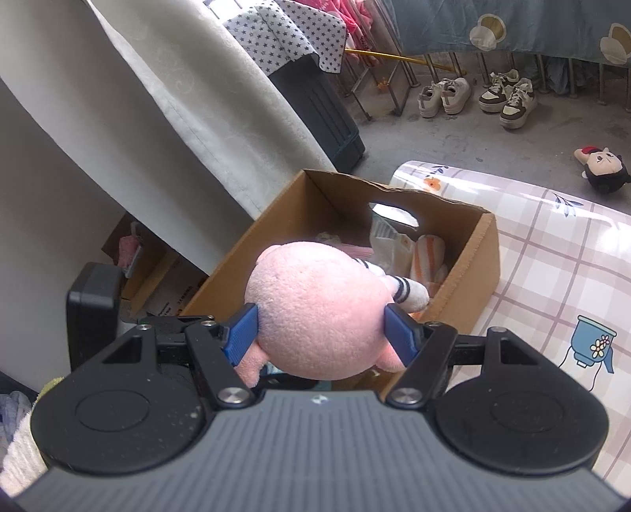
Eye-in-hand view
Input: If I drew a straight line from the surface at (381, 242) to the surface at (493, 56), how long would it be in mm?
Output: 1214 mm
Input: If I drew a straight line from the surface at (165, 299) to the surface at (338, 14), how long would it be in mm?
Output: 1524 mm
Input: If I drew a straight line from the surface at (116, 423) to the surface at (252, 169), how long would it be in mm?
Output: 749 mm
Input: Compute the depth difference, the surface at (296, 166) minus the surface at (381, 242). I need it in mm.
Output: 497 mm
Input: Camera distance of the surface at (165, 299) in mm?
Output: 962 mm
